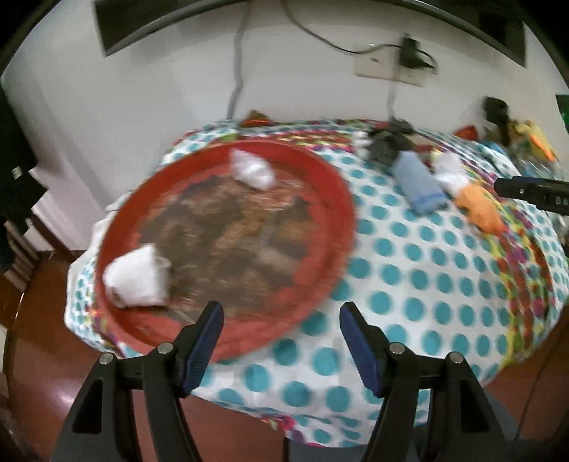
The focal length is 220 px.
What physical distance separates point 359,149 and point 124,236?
15.27 inches

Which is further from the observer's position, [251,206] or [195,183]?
[195,183]

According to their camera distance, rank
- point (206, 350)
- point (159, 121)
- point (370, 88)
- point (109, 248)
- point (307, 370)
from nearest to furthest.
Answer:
point (206, 350)
point (307, 370)
point (109, 248)
point (370, 88)
point (159, 121)

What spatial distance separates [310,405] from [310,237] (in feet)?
0.542

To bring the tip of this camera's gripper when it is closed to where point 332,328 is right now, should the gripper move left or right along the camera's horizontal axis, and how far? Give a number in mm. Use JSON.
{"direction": "right", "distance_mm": 44}

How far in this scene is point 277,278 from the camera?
0.685 ft

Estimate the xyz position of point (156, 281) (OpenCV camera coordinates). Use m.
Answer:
(-0.118, 0.034, 0.181)

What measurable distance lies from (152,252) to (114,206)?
1.983 ft

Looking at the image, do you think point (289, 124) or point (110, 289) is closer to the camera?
point (110, 289)

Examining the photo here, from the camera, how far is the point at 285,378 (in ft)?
0.495

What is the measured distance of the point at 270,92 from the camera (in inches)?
15.50

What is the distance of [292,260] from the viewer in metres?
0.219

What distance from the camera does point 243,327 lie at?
18.1cm

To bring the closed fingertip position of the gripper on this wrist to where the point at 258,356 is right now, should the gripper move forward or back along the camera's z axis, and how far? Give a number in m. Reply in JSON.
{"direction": "forward", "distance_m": 0.033}

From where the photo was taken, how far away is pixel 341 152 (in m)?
0.339

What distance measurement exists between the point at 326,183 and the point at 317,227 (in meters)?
0.061

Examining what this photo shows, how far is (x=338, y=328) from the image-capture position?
0.173 m

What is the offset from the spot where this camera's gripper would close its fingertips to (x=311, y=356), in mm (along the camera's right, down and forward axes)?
(25, 56, 30)

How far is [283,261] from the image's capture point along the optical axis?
0.219m

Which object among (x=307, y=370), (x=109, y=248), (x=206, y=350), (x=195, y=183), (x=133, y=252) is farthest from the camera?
(x=195, y=183)

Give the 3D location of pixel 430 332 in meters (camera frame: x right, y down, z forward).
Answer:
(0.137, 0.080, 0.154)

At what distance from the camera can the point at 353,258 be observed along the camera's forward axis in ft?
0.700

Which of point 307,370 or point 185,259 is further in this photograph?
point 185,259

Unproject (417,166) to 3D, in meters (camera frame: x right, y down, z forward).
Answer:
(0.184, -0.105, 0.239)

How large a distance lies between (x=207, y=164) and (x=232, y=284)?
0.753 ft

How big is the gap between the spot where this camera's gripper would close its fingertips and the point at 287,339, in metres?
0.061

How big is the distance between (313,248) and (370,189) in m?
0.129
